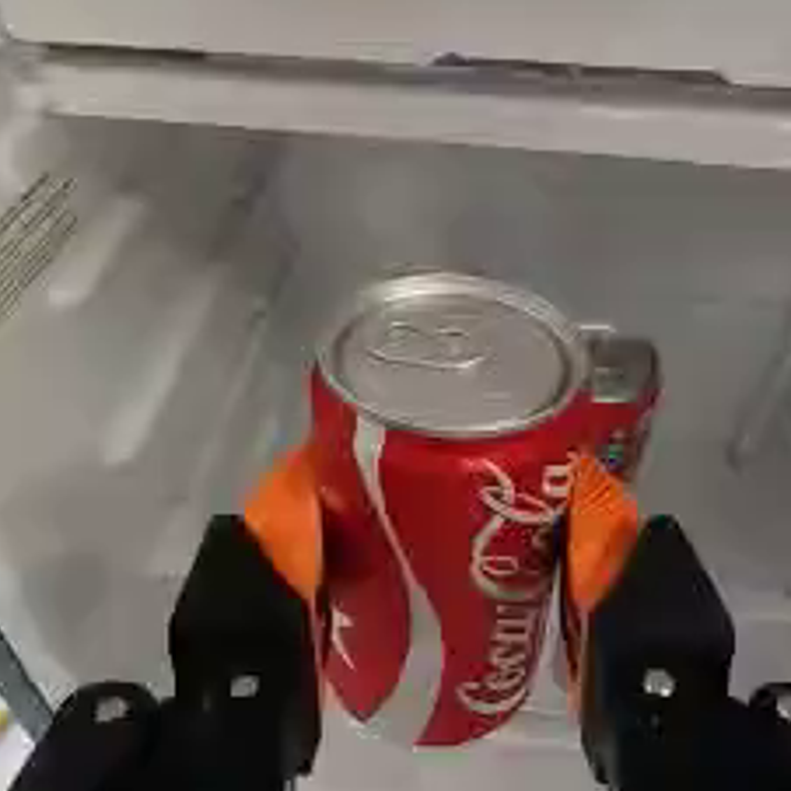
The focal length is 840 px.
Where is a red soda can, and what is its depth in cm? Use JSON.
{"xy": [449, 379], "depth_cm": 16.7}
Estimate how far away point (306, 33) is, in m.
0.233
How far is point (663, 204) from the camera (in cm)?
57.2
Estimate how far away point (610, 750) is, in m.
0.124
